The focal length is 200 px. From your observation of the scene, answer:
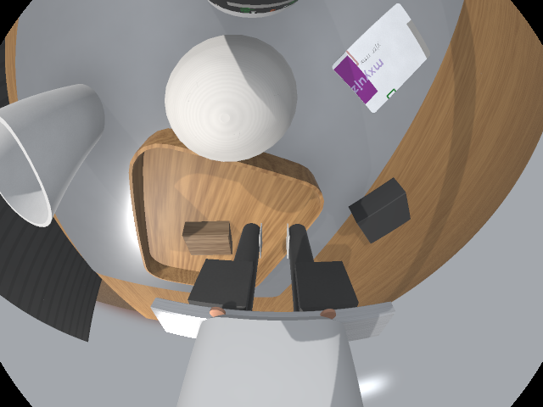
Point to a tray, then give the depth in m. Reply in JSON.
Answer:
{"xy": [214, 197], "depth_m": 0.171}

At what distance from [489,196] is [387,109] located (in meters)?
0.464

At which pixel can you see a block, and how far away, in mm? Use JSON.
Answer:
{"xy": [208, 237], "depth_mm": 180}

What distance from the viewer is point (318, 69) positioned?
0.108 meters

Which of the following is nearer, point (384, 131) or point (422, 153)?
point (384, 131)

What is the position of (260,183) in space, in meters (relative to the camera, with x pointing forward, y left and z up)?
(0.167, 0.010, 0.017)

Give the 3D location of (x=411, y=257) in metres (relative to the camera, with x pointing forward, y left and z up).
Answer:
(0.366, -0.327, -0.126)

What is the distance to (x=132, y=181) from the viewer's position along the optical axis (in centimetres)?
12.1

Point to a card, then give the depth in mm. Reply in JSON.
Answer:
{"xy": [383, 58], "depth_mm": 99}

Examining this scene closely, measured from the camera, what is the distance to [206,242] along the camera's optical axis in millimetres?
185

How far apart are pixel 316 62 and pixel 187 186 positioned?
0.140 metres

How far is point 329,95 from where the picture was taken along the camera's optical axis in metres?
0.122

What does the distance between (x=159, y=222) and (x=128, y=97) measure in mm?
131

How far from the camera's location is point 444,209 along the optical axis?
0.819 ft

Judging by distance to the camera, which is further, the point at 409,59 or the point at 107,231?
the point at 107,231

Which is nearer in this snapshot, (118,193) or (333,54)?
(333,54)

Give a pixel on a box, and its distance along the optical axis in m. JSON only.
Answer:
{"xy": [381, 210], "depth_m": 0.179}

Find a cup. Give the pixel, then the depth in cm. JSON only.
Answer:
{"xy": [67, 153], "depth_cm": 6.5}

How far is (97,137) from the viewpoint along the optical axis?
4.01 inches

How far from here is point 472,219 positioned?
1.036ft

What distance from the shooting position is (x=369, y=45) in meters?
0.093

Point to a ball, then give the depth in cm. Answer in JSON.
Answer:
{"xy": [231, 97], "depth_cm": 6.0}

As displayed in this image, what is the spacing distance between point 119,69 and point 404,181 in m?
0.291
